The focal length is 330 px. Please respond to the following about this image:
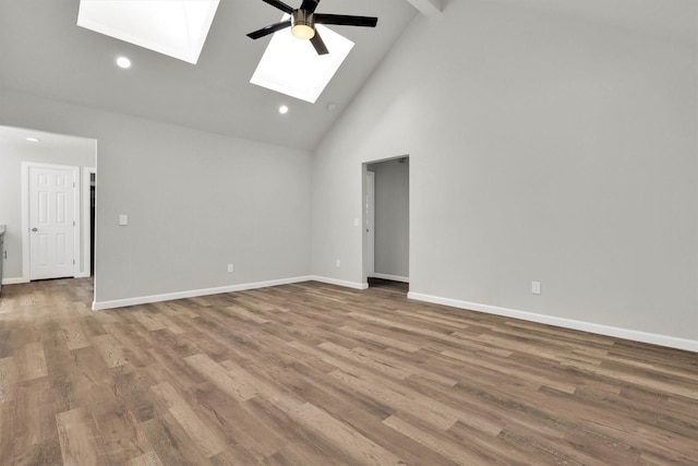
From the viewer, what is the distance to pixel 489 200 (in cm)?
385

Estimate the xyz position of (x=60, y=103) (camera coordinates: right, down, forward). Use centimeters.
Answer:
(-326, -147, 369)

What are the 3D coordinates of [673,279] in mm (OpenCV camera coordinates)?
(2751, 398, 2773)

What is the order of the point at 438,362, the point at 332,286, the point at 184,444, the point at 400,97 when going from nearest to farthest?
the point at 184,444 < the point at 438,362 < the point at 400,97 < the point at 332,286

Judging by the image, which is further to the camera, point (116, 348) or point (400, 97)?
point (400, 97)

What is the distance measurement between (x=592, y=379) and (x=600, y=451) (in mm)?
870

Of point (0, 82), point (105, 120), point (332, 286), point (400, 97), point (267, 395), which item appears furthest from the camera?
point (332, 286)

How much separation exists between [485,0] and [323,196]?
3.63 m

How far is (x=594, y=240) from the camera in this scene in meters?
3.13

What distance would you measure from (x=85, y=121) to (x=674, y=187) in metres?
6.01

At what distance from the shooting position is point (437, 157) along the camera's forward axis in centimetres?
430

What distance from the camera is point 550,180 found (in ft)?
11.1

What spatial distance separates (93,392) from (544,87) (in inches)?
181

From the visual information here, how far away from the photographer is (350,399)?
6.34ft

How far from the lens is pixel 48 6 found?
297 cm

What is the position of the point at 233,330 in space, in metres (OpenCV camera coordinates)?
(-1.14, 0.96, 3.23)

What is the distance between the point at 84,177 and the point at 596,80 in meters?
8.41

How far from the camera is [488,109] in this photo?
12.6 ft

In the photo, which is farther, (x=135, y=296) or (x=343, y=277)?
(x=343, y=277)

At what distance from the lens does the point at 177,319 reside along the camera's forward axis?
359 cm

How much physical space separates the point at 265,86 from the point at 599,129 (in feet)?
13.1

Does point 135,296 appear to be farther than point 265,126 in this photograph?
No

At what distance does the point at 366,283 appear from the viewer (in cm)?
545
